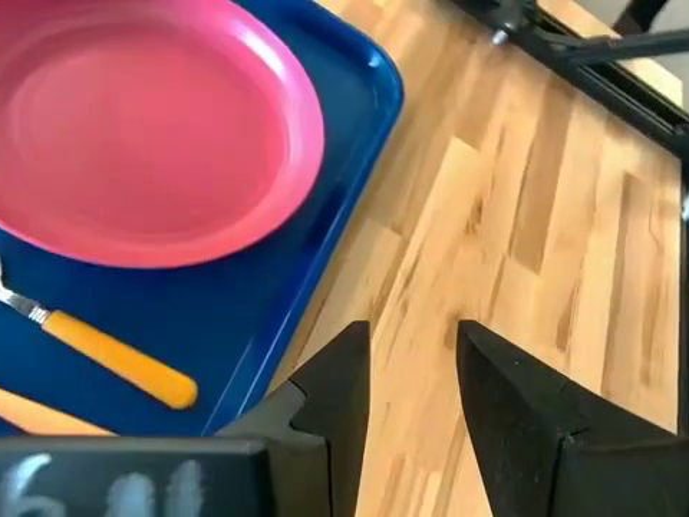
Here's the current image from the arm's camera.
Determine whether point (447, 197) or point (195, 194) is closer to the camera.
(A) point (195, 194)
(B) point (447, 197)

(A)

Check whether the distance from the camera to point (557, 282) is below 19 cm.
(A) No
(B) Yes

(A)

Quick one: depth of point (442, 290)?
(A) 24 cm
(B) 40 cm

(B)

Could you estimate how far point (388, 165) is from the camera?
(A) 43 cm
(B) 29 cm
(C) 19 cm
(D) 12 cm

(A)

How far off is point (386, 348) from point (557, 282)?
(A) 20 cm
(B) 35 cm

(A)

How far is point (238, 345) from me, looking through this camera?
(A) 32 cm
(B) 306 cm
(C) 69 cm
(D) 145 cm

(A)

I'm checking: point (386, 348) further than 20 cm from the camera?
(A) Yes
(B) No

(A)

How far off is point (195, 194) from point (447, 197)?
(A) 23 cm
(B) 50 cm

(A)

